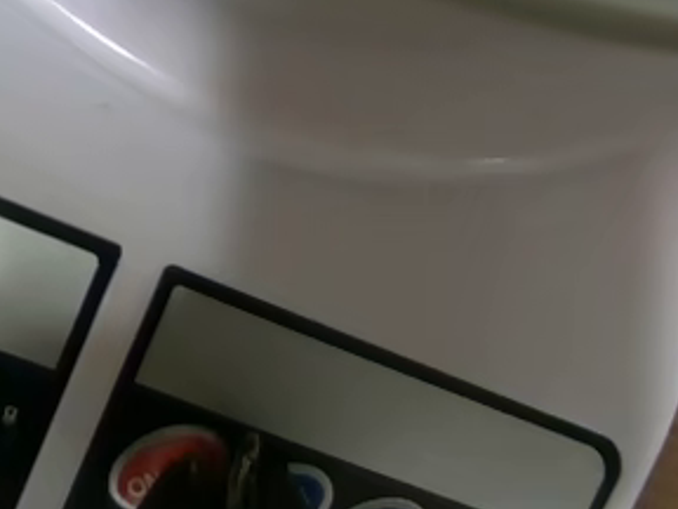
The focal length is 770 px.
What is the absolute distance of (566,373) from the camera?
0.351 feet

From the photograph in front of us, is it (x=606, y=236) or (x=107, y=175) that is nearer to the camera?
(x=107, y=175)

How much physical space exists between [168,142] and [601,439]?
7.0 centimetres

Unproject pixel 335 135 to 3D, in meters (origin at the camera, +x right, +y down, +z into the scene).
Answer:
(-0.001, -0.014, 0.094)

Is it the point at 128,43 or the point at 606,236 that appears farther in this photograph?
the point at 606,236

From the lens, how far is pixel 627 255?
0.108 meters

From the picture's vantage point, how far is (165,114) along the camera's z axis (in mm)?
88

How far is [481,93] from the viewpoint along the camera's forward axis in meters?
0.100

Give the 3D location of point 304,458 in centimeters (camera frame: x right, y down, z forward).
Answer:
(-0.5, 2.6, 9.8)

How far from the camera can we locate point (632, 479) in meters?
0.112

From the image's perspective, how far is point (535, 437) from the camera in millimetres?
107

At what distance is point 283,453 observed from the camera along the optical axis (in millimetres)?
98

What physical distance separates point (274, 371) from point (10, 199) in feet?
0.124

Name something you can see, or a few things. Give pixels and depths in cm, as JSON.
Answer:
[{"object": "scale", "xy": [457, 215], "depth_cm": 10.0}]

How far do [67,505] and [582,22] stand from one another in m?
0.090

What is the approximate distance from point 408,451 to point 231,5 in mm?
60

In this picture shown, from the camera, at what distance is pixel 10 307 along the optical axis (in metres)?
0.085
